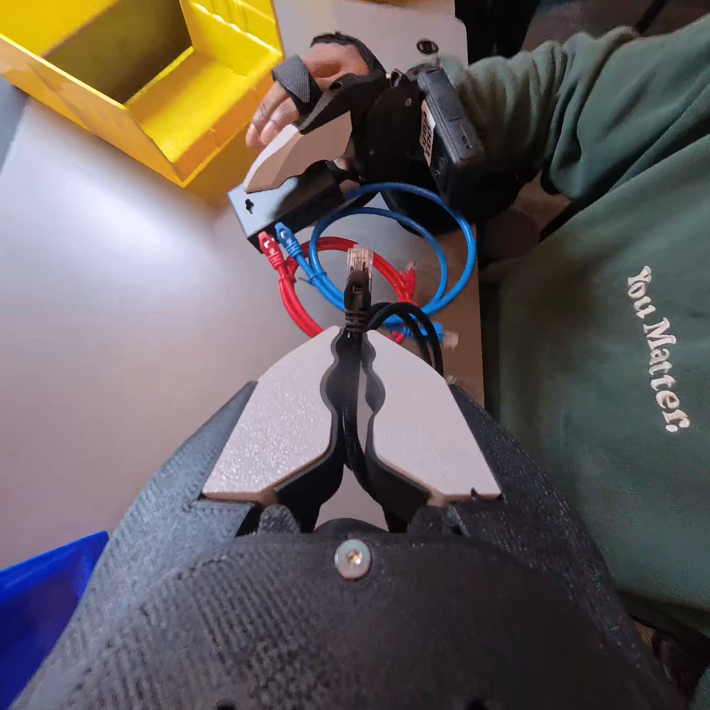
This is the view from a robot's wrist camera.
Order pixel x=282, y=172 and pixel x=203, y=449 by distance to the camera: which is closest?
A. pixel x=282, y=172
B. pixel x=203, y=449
B.
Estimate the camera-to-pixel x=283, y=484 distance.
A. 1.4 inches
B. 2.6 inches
B.
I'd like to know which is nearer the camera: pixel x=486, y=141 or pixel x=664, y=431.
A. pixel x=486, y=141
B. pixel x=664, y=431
B.
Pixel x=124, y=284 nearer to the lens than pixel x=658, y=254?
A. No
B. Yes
A.
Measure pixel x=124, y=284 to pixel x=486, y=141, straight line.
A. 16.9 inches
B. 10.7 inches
A.
